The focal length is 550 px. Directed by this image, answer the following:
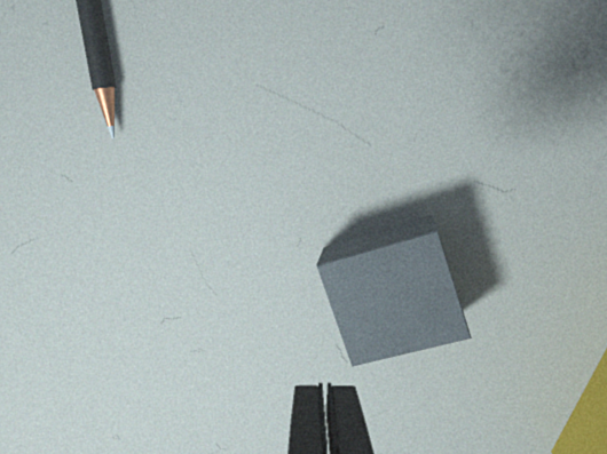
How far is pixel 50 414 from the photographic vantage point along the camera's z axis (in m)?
0.275

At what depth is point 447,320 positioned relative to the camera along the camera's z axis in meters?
0.205

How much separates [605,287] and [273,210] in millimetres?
135

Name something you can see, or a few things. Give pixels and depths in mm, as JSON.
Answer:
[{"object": "block", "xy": [393, 292], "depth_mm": 205}, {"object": "pen", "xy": [93, 31], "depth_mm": 216}]

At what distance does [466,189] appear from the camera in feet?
0.718

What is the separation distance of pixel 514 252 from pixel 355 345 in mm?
74

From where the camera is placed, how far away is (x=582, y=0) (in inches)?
7.79

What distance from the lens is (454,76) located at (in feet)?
0.688

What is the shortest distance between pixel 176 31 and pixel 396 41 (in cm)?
8.8

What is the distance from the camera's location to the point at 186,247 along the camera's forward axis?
242 millimetres

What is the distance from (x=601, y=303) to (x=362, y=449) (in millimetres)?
153

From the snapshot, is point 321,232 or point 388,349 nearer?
point 388,349

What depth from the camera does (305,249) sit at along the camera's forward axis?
9.23 inches

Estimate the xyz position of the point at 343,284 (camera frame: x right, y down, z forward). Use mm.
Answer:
(15, 22, 207)

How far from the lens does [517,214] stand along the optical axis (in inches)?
8.60

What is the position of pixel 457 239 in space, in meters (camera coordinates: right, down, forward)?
(0.062, 0.005, 0.224)
